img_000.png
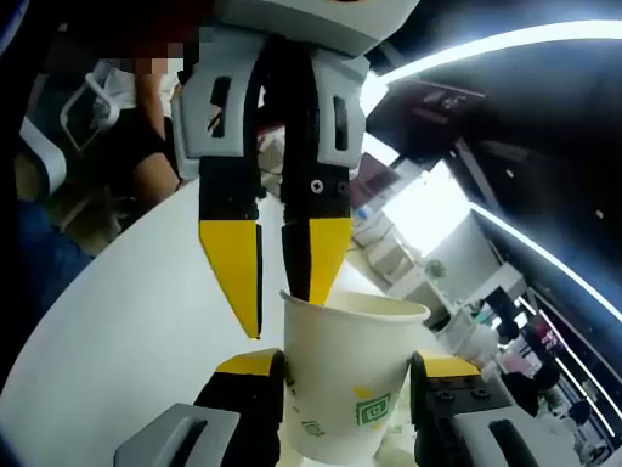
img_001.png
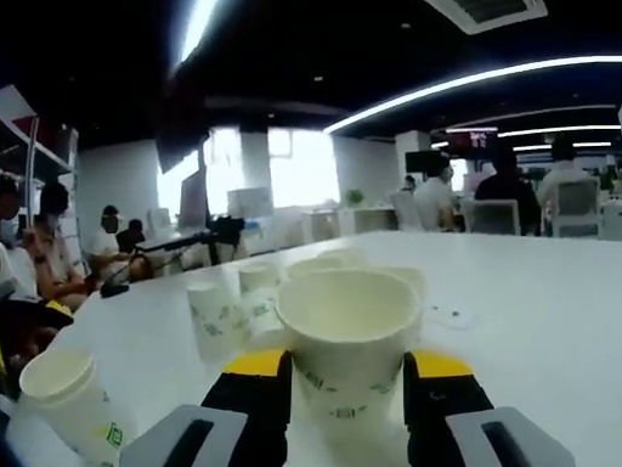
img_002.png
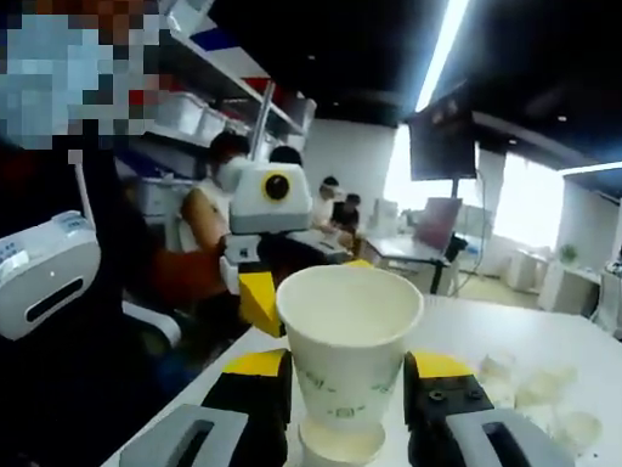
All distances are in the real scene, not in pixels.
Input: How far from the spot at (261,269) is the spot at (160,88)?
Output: Around 220 cm
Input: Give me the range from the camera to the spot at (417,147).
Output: Around 114 cm
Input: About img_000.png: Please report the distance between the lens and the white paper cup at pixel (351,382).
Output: Around 8 cm
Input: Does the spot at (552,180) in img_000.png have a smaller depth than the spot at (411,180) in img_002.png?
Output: No
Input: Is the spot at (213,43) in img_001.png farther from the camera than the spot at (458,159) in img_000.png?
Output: No
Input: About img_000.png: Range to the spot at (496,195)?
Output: Around 360 cm
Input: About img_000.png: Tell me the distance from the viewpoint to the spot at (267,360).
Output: Around 9 cm
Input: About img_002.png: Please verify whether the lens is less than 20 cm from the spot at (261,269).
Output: Yes
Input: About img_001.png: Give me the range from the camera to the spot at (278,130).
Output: Around 532 cm
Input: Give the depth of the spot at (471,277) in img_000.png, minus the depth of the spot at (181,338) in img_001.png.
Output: 490 cm
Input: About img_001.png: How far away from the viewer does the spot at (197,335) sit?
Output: Around 27 cm
